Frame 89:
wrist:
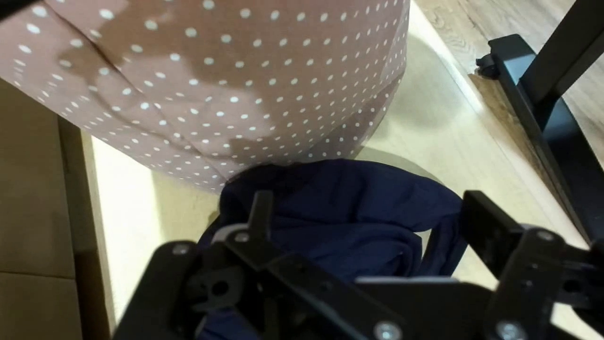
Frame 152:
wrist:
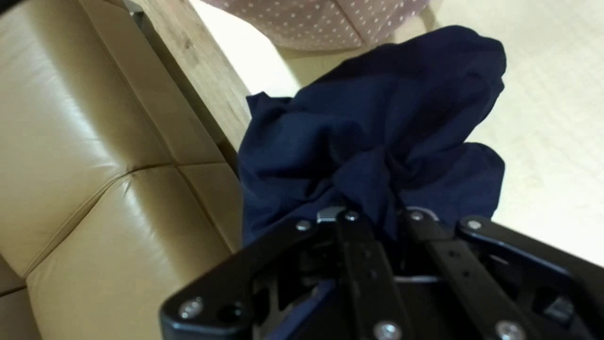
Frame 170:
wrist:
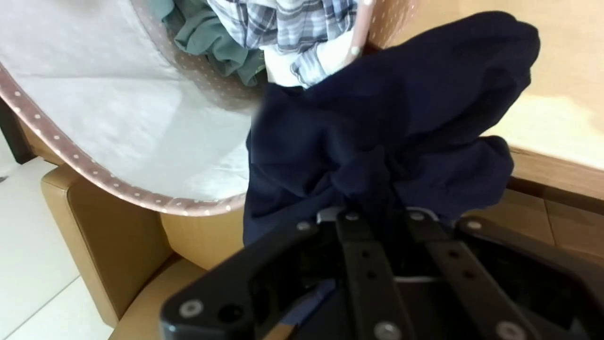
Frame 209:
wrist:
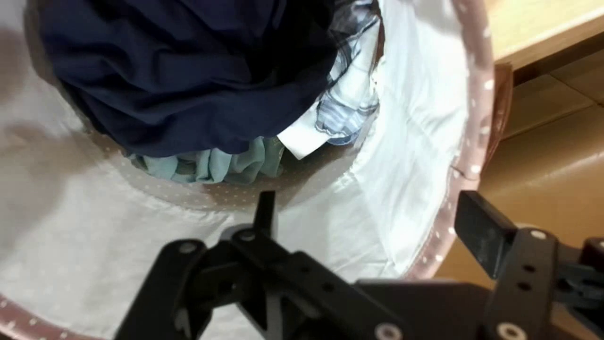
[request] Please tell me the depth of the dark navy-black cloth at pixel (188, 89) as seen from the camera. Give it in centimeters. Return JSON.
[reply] {"value_cm": 31.6}
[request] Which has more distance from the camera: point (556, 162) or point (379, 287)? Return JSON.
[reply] {"value": "point (556, 162)"}
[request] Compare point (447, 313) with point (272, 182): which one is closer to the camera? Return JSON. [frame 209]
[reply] {"value": "point (447, 313)"}
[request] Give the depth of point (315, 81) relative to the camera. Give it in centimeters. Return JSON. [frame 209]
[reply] {"value_cm": 33.2}
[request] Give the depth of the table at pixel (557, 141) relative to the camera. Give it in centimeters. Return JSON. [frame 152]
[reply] {"value_cm": 41.2}
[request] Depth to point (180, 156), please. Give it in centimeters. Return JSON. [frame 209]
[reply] {"value_cm": 43.4}
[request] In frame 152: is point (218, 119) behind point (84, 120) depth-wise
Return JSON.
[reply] {"value": true}
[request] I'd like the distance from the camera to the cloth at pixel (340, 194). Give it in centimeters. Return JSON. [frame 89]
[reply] {"value_cm": 30.6}
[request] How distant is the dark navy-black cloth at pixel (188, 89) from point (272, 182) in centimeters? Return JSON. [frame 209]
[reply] {"value_cm": 20.8}
